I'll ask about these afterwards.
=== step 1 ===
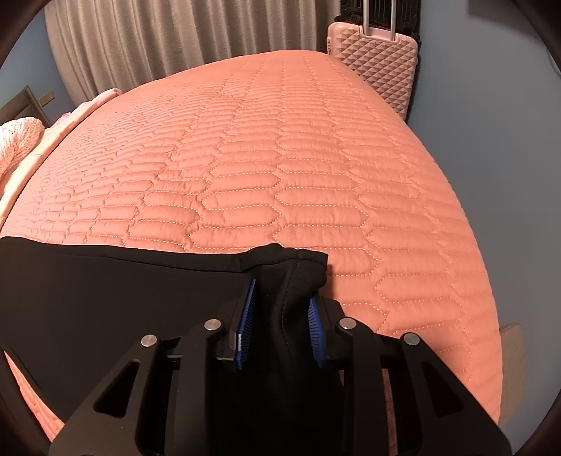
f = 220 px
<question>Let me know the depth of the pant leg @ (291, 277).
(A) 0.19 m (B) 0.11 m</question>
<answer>(B)</answer>
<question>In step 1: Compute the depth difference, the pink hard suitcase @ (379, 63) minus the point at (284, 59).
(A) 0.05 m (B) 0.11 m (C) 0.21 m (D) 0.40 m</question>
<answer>(C)</answer>
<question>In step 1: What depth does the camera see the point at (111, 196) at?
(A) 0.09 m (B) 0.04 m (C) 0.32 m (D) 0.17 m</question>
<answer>(D)</answer>
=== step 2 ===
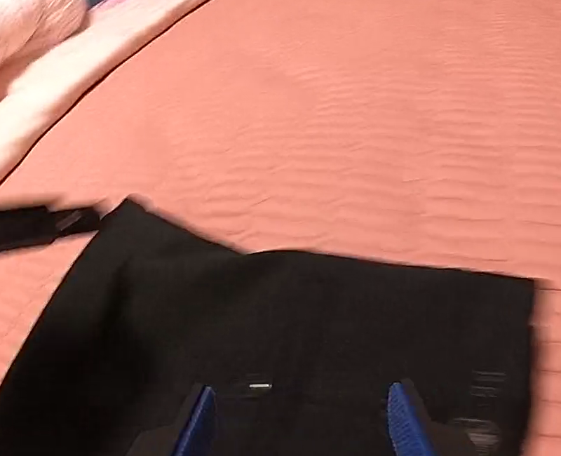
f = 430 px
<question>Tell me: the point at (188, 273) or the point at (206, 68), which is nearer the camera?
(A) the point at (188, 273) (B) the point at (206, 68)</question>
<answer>(A)</answer>
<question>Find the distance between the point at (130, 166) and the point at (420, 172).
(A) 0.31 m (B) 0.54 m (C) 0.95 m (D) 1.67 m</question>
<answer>(A)</answer>
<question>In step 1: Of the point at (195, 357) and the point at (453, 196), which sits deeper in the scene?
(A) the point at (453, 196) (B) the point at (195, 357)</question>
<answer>(A)</answer>
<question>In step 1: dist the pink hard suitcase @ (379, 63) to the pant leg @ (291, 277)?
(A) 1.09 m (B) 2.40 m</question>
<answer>(A)</answer>
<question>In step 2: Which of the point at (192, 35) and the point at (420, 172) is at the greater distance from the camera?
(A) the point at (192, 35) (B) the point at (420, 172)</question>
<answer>(A)</answer>
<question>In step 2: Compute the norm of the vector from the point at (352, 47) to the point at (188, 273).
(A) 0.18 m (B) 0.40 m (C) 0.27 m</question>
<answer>(B)</answer>
